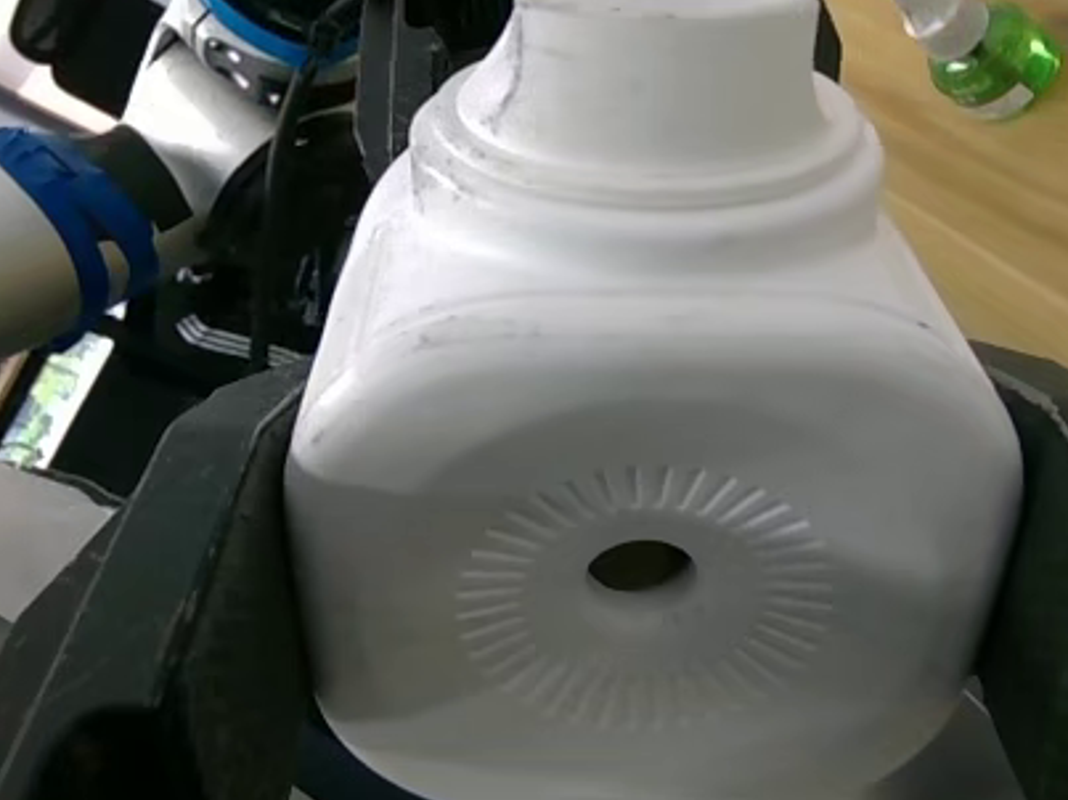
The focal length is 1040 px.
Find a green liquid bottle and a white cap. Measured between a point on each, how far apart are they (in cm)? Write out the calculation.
Green liquid bottle: at (997, 59), depth: about 41.2 cm
White cap: at (944, 14), depth: about 40.4 cm
Gap in the image plane: about 2.9 cm
Depth gap = 41.2 - 40.4 = 0.8 cm
Straight-line distance = sqrt(gap in the image plane^2 + depth gap^2) = sqrt(2.9^2 + 0.8^2) = 3.0 cm
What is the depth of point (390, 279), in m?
0.078
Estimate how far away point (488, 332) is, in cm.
6.9
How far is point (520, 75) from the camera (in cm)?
7.6
